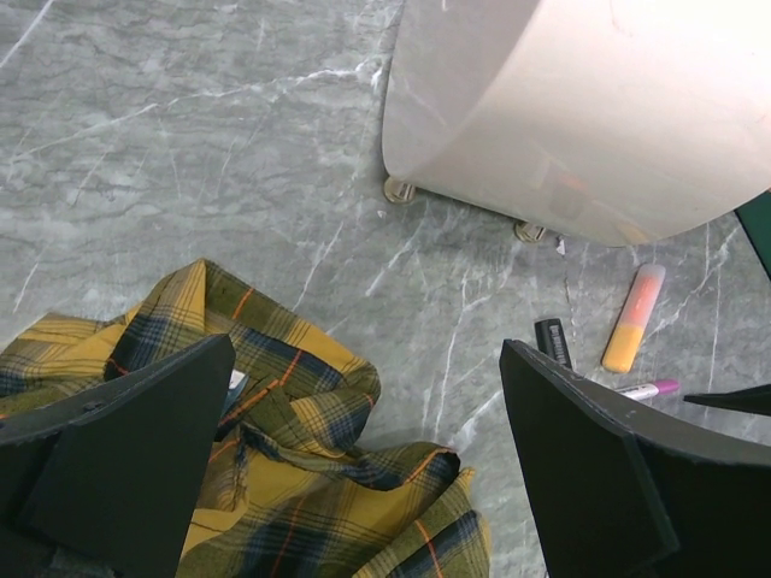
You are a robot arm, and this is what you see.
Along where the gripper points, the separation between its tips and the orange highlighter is 19 cm.
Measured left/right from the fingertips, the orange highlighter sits 24 cm right.
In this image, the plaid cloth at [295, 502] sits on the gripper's left.
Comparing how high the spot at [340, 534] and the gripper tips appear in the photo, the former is lower.
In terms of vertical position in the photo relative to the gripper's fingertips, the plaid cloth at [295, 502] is further down.
